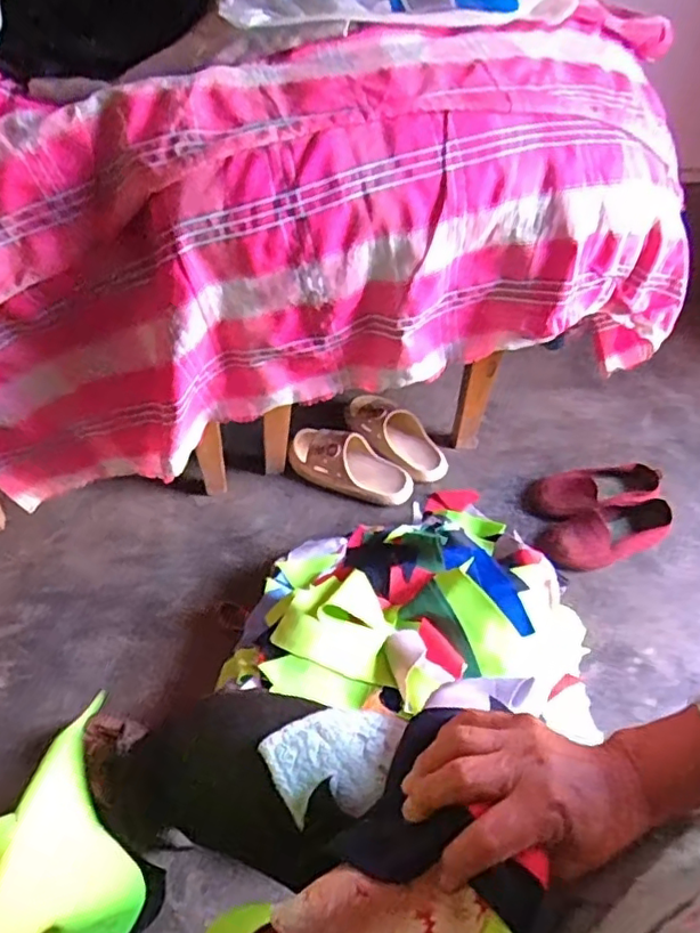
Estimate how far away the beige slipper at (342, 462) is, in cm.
113.0
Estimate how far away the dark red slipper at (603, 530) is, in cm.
107.8
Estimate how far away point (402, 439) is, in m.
1.147
